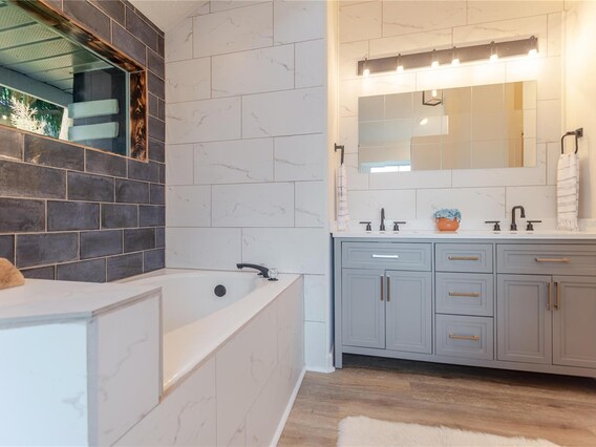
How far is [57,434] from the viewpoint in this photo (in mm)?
482

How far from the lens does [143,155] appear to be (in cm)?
202

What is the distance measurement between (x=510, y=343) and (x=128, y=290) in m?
2.09

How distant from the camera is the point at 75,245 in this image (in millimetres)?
1496

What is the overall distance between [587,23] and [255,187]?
2448 millimetres

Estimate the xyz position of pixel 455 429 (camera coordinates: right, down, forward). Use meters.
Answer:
(0.73, 0.95, 1.46)

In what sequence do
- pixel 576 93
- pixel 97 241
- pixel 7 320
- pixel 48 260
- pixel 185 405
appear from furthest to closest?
pixel 576 93 → pixel 97 241 → pixel 48 260 → pixel 185 405 → pixel 7 320

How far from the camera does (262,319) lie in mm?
1257

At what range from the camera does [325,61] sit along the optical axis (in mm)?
1984

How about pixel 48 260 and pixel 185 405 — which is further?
pixel 48 260

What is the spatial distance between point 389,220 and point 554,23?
1817mm

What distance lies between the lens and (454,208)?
95.6 inches

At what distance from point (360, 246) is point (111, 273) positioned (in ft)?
4.97

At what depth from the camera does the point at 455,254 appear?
6.30 feet

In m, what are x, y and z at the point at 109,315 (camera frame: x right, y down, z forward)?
(-0.32, 0.15, 0.51)

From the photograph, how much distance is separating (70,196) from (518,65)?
121 inches

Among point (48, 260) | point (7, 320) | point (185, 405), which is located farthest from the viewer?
point (48, 260)

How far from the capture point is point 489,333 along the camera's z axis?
189cm

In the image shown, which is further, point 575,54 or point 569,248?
point 575,54

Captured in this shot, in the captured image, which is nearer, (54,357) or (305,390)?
(54,357)

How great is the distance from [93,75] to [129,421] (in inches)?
73.7

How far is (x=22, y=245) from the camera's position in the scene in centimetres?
126

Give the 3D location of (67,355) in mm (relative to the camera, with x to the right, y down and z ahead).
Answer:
(-367, 209, 477)
